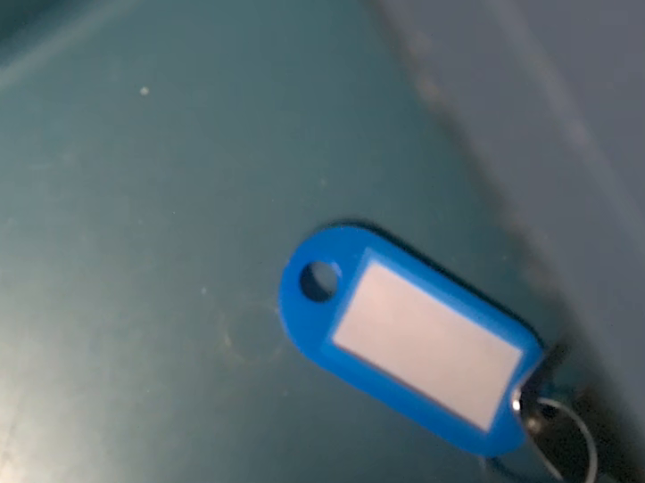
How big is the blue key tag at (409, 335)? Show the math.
Real size ~ 4.2 cm
Opposite edges: (288, 263), (511, 396)
Size in pixels = sqrt((511 - 288)**2 + (396 - 263)**2) = 260 px
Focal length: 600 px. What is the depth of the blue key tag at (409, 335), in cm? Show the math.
Depth = focal length * real size / size in pixels = 600 * 4.2 / 260 = 9.7 cm
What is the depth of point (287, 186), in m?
0.102
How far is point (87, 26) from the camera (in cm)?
10.0
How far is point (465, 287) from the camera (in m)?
0.102
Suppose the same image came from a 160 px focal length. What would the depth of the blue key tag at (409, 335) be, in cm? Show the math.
Depth = focal length * real size / size in pixels = 160 * 4.2 / 260 = 2.6 cm
